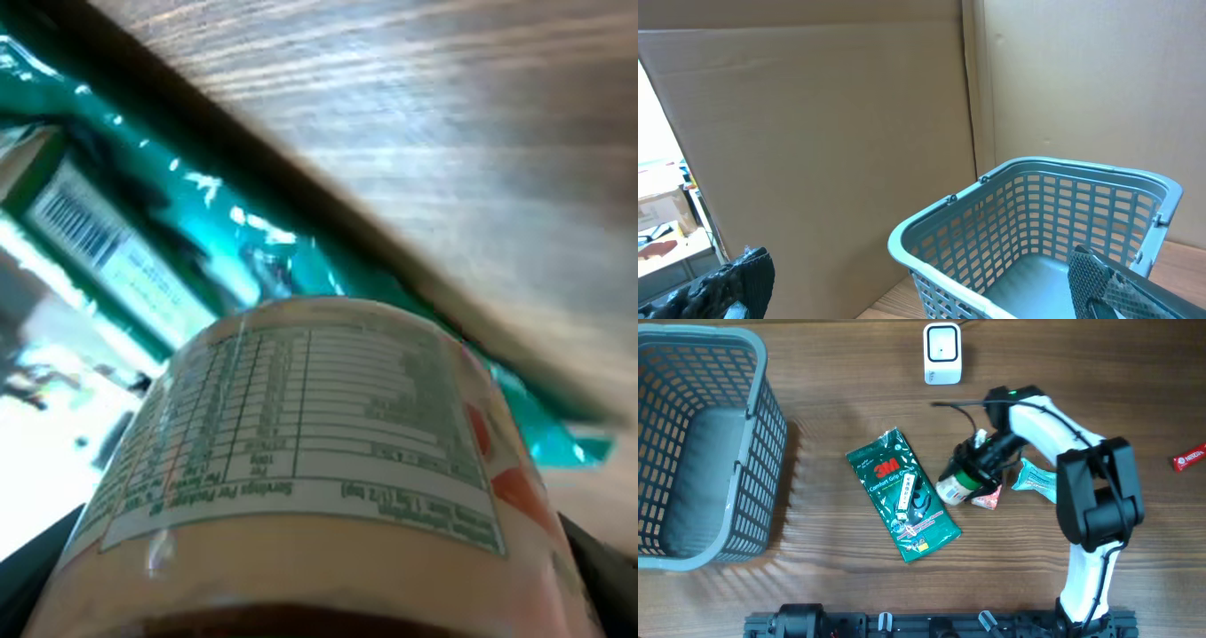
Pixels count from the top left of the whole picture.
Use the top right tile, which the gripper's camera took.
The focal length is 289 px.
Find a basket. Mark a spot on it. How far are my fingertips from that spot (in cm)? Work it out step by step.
Where the fingertips would meet: pixel (920, 262), depth ≈ 9.5 cm
Basket: pixel (1027, 168), depth ≈ 66.2 cm
Ahead = object depth - fingertip depth = 66.2 - 9.5 = 56.7 cm
Right of the fingertips ≈ 24.2 cm
Down from the fingertips ≈ -1.4 cm
Straight-line distance = √(ahead² + right² + down²) = √(56.7² + 24.2² + (-1.4)²) = 61.7 cm
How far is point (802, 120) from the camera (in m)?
0.534
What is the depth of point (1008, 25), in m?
0.842
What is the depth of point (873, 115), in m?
0.652
